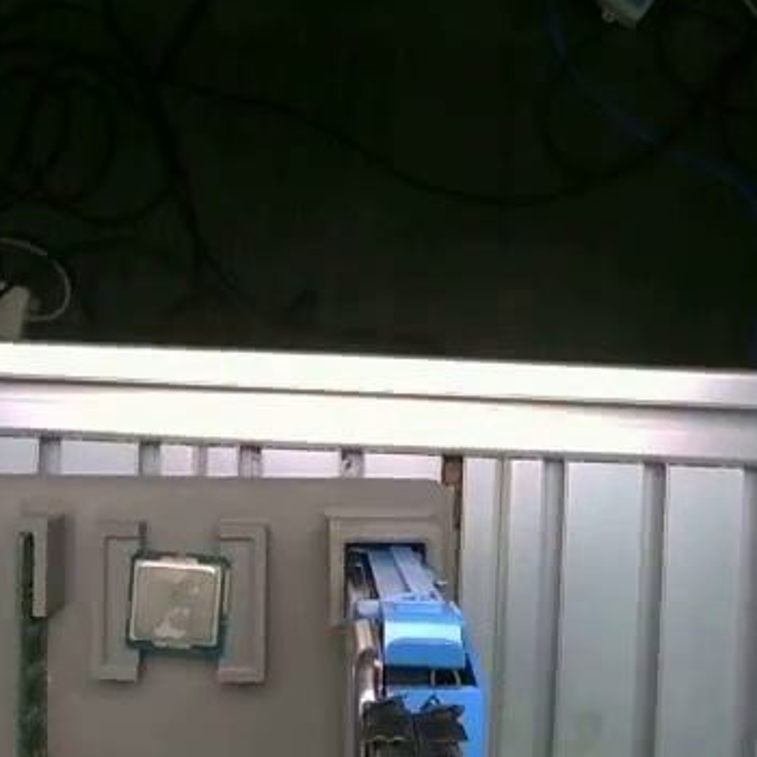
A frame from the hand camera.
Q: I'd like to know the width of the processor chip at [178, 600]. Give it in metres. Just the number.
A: 0.036
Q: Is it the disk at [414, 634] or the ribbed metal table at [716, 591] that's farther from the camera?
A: ribbed metal table
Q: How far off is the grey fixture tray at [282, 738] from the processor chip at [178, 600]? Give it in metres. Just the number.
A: 0.067
